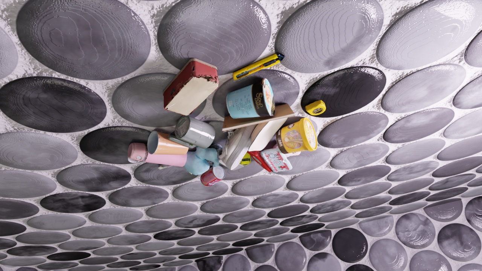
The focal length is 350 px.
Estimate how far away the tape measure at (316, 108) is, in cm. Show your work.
Edges: (305, 111), (324, 102)
True size ≈ 6.8 cm
Apparent size = √((324 − 305)² + (111 − 102)²) = 21 px
Distance from the camera = focal length × true size / apparent size = 350 × 6.8 / 21 = 113.3 cm
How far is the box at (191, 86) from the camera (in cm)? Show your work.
Edges: (210, 64), (170, 111)
True size ≈ 16.6 cm
Apparent size = √((210 − 170)² + (111 − 64)²) = 62 px
Distance from the camera = focal length × true size / apparent size = 350 × 16.6 / 62 = 93.7 cm
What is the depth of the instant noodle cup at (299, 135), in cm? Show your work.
Edges: (275, 136), (317, 136)
True size ≈ 14.5 cm
Apparent size = 317 − 275 = 42 px
Distance from the camera = focal length × true size / apparent size = 350 × 14.5 / 42 = 120.8 cm
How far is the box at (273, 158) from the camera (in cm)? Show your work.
Edges: (248, 152), (292, 167)
True size ≈ 17.8 cm
Apparent size = √((292 − 248)² + (167 − 152)²) = 46 px
Distance from the camera = focal length × true size / apparent size = 350 × 17.8 / 46 = 135.4 cm
